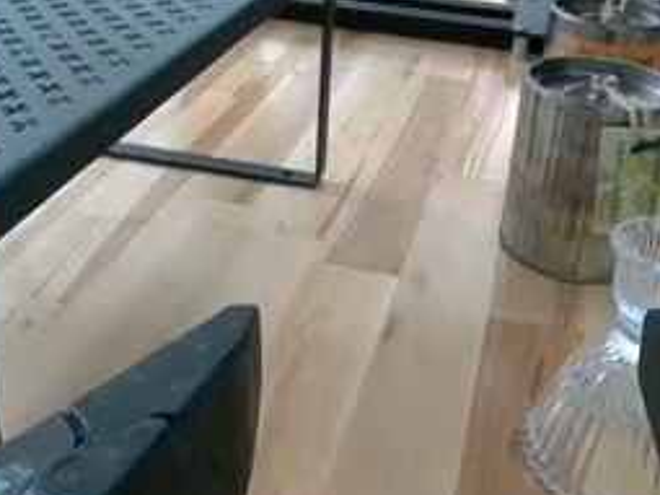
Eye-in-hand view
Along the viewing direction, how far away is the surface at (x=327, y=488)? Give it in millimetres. Around 300 mm.
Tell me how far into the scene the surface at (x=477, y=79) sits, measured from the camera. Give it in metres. About 0.678 m from the camera.
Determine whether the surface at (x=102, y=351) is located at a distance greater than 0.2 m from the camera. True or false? true
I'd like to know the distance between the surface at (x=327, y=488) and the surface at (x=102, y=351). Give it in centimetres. Close to 12.2 cm.
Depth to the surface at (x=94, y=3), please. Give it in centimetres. 31.6 cm from the camera.
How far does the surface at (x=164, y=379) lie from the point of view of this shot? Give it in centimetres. About 8.4 cm from the camera.
